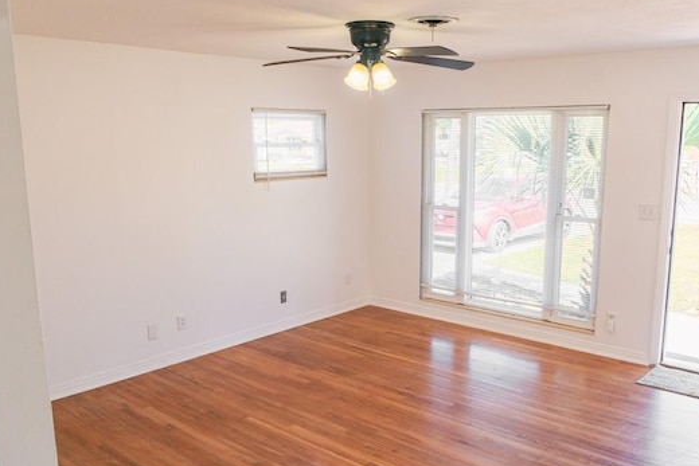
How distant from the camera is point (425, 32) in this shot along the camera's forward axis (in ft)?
12.7

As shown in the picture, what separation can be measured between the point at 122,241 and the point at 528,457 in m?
3.20

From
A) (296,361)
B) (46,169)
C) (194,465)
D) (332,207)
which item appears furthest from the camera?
(332,207)

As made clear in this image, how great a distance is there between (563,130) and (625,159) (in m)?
0.58

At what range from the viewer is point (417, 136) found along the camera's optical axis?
20.4 ft

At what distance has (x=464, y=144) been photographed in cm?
593

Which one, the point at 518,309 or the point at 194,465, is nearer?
the point at 194,465

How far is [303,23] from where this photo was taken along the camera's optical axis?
11.7ft

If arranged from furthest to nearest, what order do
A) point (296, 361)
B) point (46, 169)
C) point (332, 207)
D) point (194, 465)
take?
1. point (332, 207)
2. point (296, 361)
3. point (46, 169)
4. point (194, 465)

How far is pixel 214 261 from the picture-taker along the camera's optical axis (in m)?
5.33

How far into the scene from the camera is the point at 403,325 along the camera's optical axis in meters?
6.09

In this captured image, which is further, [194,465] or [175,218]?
[175,218]

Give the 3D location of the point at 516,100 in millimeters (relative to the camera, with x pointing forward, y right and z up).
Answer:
(5462, 1459, 1157)

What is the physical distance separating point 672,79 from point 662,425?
251 centimetres

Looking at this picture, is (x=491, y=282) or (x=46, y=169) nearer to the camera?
(x=46, y=169)

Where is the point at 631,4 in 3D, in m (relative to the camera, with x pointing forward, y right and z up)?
(3.01, 1.35, 1.10)

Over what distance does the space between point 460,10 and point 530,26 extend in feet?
2.29

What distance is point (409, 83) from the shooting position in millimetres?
6180

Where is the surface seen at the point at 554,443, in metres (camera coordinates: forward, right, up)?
(3.69, 1.23, -1.27)

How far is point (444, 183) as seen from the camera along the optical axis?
6.18 meters

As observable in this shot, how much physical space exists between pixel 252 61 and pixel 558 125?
8.67 ft

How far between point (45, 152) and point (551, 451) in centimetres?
373

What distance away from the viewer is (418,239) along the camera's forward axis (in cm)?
638
